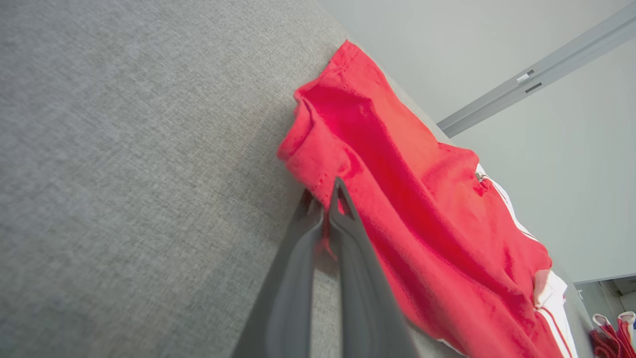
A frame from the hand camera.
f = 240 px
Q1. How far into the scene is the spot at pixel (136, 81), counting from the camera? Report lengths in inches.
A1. 4.3

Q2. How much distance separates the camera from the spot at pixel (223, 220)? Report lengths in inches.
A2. 4.2

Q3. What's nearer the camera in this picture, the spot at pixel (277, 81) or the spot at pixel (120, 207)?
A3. spot at pixel (120, 207)

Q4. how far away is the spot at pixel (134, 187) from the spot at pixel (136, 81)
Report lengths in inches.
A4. 2.1

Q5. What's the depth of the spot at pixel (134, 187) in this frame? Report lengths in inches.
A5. 3.6

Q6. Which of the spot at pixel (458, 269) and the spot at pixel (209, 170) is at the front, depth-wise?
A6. spot at pixel (209, 170)

